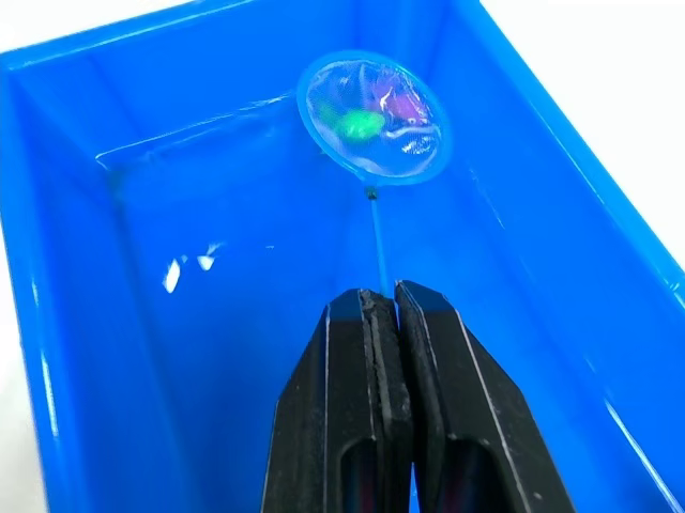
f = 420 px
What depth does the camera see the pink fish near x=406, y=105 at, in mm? About 168 mm.
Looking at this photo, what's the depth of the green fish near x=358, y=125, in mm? About 172 mm.
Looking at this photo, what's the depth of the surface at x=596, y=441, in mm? About 162 mm.
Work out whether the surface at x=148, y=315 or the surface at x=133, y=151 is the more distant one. The surface at x=133, y=151.
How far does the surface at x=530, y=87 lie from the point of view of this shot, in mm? About 157 mm.
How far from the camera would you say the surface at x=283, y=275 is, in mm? About 186 mm.
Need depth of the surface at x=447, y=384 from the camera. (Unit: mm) About 61 mm.
